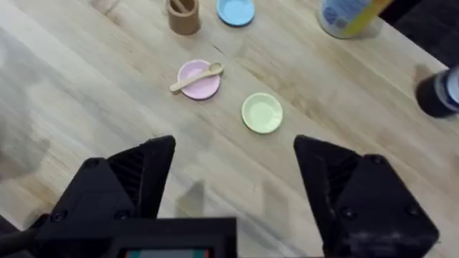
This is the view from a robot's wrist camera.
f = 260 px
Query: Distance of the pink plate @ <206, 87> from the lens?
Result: 49.4 centimeters
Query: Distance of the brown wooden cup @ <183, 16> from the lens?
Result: 46.9 centimeters
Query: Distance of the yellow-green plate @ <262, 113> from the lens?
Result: 50.1 centimeters
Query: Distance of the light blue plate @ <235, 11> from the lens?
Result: 54.7 centimeters
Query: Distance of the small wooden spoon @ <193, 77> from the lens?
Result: 48.6 centimeters
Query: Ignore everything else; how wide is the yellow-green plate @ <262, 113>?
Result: 8.1 centimeters
